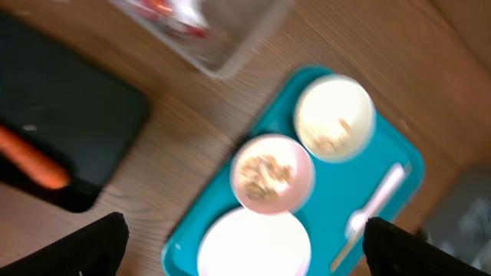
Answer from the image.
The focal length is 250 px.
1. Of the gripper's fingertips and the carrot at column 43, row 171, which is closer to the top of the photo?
the carrot at column 43, row 171
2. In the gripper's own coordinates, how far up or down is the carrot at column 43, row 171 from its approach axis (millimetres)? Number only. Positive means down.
110
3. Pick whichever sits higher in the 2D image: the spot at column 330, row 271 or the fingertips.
the fingertips
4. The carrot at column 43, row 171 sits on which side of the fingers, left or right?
left
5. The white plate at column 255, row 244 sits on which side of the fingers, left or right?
right
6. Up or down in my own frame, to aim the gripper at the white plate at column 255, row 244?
down
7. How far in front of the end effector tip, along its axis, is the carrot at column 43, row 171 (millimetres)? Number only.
202
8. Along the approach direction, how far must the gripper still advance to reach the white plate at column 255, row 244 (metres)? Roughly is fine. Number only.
0.23
